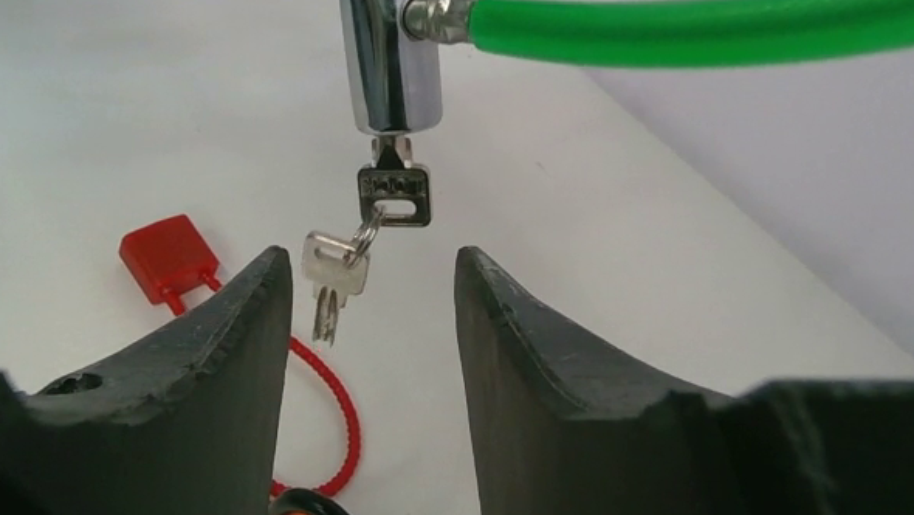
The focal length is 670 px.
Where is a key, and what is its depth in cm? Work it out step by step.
Position in the image: (392, 179)
Edges: (358, 182), (428, 182)
Apparent size = 428 - 358 = 70 px
Physical size ≈ 1.7 cm
Depth = focal length × physical size / apparent size = 670 × 1.7 / 70 = 16.3 cm
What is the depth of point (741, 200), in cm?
58.8
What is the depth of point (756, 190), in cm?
57.7
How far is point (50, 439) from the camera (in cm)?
4.5
